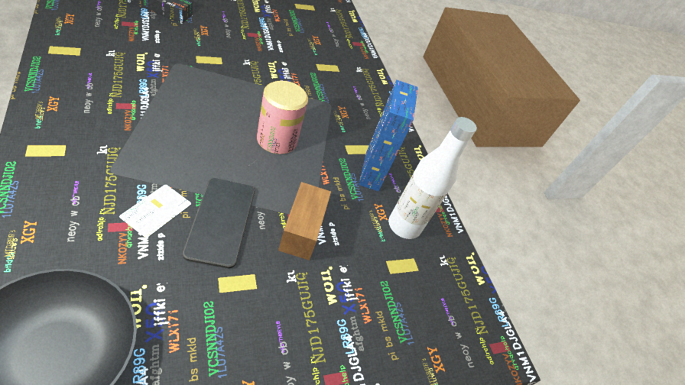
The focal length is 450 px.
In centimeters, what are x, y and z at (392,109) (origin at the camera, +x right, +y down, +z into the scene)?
(7.6, -12.6, 68.4)

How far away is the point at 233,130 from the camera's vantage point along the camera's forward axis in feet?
2.667

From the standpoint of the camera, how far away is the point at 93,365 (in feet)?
1.677

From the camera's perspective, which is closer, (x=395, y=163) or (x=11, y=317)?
(x=11, y=317)

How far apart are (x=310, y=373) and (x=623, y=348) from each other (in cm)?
157.3

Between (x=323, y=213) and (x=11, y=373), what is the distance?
0.413 metres

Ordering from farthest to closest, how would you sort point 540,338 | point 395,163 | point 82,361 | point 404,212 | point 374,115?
point 540,338 > point 374,115 > point 395,163 > point 404,212 > point 82,361

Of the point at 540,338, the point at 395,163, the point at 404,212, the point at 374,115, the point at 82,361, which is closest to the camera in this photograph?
the point at 82,361

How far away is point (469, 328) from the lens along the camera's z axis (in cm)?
67.3

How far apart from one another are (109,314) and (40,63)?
0.523 metres

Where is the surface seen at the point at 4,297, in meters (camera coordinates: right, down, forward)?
(-0.384, 0.119, 0.511)

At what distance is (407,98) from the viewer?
712 millimetres

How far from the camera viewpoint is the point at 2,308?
1.673ft

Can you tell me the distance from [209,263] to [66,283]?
17.0cm

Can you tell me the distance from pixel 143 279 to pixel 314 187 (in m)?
0.274

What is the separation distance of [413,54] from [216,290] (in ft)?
7.638

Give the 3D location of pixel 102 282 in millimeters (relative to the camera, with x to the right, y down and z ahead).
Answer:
(-289, 108, 544)

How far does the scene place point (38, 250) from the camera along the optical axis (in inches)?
22.99

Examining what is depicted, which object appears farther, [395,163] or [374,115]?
[374,115]

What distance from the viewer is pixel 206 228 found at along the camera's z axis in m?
0.658

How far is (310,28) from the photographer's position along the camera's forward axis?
1104 mm

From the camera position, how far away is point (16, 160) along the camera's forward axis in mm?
660
